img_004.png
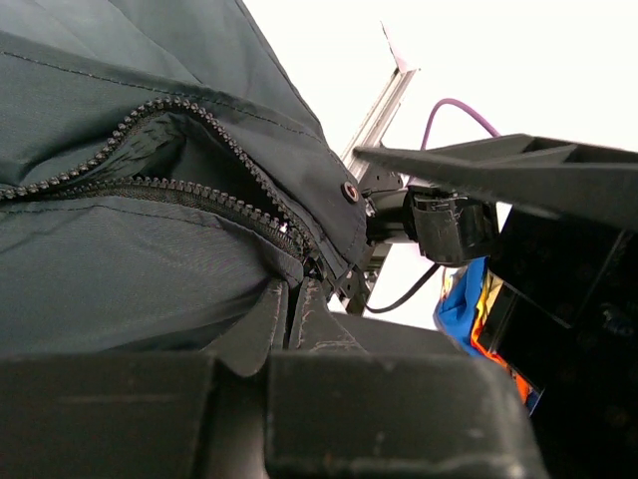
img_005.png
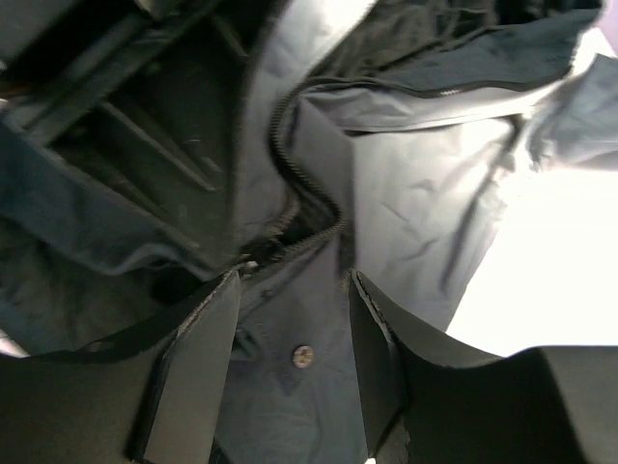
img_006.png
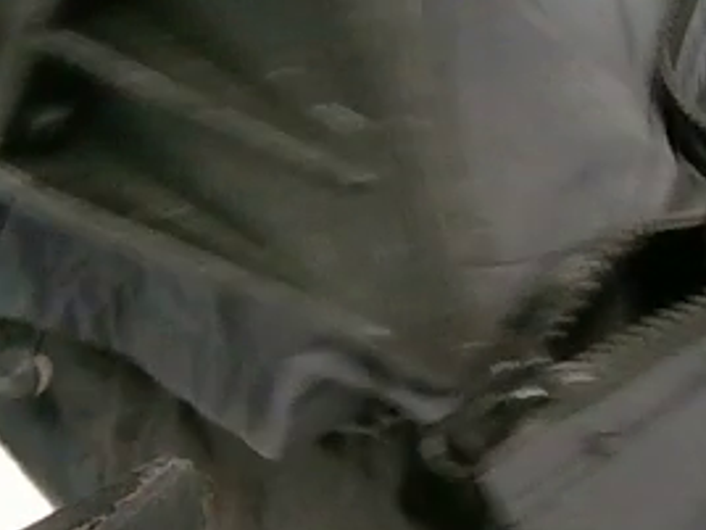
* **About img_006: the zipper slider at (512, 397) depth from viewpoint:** 16.8 cm
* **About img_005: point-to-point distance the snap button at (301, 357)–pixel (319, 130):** 15.9 cm
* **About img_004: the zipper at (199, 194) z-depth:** 13.7 cm
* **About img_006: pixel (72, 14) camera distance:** 15.2 cm
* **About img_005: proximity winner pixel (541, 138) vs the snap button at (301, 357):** The snap button at (301, 357)
